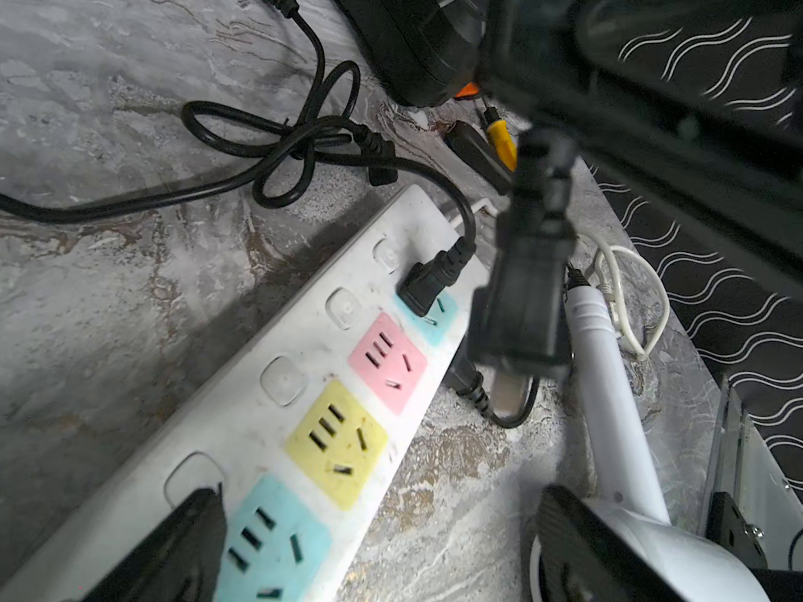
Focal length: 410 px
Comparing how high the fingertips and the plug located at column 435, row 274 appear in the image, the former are lower.
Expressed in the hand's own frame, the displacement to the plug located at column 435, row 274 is 25 mm right, 1 mm up and 116 mm forward.
